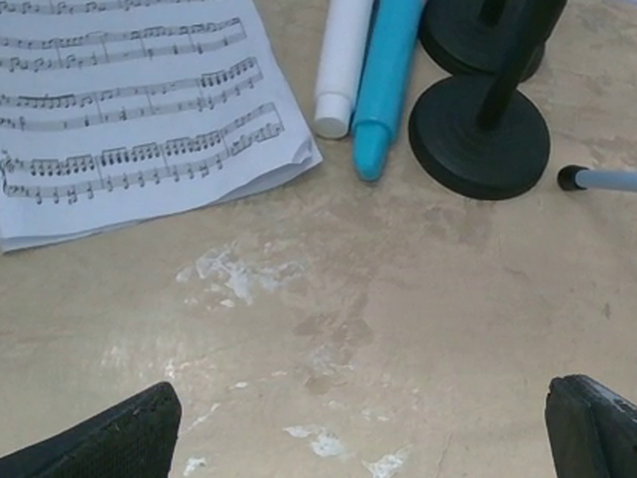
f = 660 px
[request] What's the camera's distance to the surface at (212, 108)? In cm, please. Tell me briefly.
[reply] 48.4 cm or so.
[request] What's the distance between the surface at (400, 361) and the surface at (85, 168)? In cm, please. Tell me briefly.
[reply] About 23.5 cm, straight-line.
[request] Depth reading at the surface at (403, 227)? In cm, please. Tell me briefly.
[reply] Maybe 45.5 cm.
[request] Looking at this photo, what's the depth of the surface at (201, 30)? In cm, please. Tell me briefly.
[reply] Looks like 52.2 cm.
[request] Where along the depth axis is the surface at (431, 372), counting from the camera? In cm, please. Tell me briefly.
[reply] I'd estimate 40.4 cm.
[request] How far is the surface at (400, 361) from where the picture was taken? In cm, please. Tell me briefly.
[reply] 40.6 cm.
